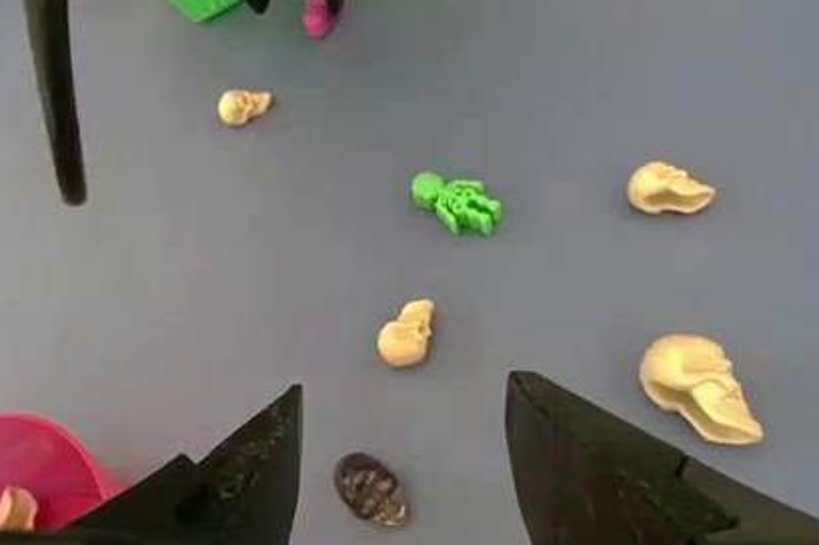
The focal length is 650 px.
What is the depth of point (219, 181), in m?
0.296
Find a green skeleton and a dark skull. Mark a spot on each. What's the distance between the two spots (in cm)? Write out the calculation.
Green skeleton: at (459, 203), depth ~ 23.1 cm
Dark skull: at (367, 483), depth ~ 19.3 cm
Gap across the image ~ 9.5 cm
Depth gap = 23.1 - 19.3 = 3.8 cm
Straight-line distance = sqrt(gap across the image**2 + depth gap**2) = sqrt(9.5**2 + 3.8**2) = 10.2 cm
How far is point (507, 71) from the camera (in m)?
0.266
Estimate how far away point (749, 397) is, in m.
0.179
